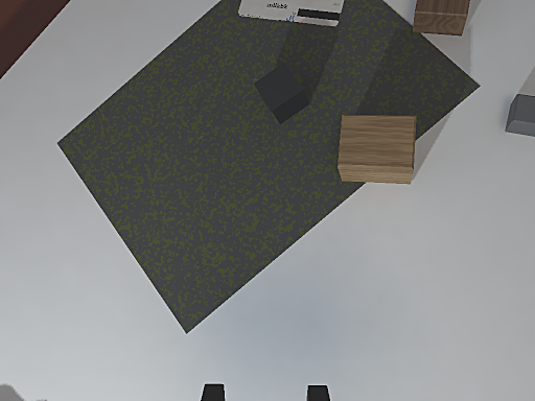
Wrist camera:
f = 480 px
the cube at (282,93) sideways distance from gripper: 1.0 cm to the right.
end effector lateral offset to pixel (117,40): 13.6 cm to the left.
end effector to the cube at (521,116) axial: 21.3 cm.
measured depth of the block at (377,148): 31.5 cm.
